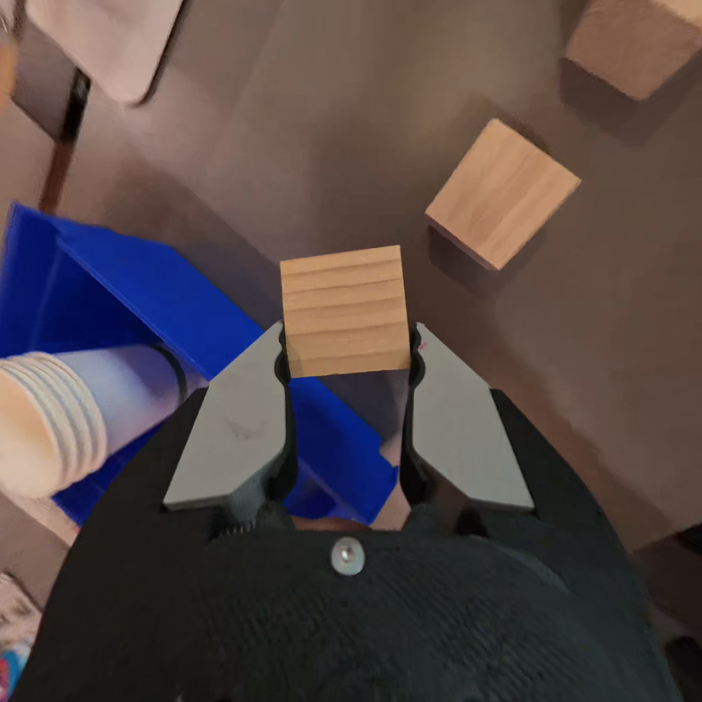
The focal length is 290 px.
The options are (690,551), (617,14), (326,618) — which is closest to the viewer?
(326,618)

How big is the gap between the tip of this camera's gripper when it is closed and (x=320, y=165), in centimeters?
14.1

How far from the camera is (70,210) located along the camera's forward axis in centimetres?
29.7

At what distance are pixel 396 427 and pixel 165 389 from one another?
194 mm

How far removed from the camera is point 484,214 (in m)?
0.153

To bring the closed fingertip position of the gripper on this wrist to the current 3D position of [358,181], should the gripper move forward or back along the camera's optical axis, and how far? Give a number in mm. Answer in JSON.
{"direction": "forward", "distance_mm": 60}

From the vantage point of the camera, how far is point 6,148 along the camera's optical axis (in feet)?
0.984

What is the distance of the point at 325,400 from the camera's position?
24.0cm

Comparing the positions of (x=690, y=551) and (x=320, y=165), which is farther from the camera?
(x=690, y=551)

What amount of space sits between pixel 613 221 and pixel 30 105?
496mm

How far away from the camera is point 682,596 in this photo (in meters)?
0.363

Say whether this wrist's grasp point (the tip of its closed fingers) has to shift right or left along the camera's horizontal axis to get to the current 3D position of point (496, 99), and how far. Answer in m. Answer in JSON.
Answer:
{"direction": "right", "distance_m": 0.089}

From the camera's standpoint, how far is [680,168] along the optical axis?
163mm

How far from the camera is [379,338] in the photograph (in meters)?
0.119

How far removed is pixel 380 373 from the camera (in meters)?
0.245

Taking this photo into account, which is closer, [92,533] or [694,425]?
[92,533]

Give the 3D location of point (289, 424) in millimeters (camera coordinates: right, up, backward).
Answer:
(-17, -20, -80)

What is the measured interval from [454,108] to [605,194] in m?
0.106

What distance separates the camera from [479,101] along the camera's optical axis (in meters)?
0.181

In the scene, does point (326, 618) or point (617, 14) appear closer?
point (326, 618)

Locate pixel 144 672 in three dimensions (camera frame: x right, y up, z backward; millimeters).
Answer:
(-27, -42, -38)

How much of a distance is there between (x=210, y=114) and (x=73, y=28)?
0.142m

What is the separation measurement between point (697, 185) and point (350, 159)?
20.3cm

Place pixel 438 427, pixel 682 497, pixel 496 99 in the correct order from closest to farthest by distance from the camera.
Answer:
pixel 438 427 < pixel 496 99 < pixel 682 497

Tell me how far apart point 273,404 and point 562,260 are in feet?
0.668

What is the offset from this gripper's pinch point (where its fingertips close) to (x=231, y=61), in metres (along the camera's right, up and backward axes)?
(-0.087, 0.199, -0.064)

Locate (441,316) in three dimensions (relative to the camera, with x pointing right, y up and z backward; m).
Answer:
(0.068, 0.026, -0.220)
